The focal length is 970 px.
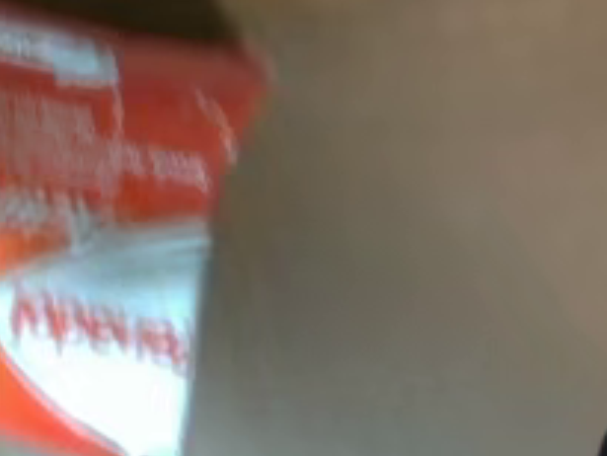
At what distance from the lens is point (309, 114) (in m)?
0.227

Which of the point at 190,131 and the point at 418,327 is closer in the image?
the point at 190,131

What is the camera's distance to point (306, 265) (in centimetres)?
23.0

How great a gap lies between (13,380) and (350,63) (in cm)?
10.5

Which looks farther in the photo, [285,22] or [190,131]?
[285,22]

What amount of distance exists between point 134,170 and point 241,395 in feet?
0.233

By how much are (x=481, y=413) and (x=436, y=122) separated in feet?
0.226

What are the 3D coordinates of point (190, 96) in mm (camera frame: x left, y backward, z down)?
(22, -185, -25)

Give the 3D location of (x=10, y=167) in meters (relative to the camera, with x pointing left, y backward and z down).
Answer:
(0.056, -0.177, -0.011)

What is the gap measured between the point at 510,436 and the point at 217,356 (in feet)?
0.236

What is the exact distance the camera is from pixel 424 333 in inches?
9.36

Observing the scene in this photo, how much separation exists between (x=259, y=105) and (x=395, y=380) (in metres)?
0.072

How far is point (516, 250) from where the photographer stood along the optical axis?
0.241 m

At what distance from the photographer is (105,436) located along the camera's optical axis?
7.40 inches

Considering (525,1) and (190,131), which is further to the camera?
(525,1)

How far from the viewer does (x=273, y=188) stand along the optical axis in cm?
22.7

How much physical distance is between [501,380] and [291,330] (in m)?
0.051

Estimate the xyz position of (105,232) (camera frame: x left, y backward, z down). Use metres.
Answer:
(0.038, -0.182, 0.001)

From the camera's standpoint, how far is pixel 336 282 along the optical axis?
23.2 cm

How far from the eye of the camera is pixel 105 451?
0.189 meters

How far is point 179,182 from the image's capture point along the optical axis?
0.184m
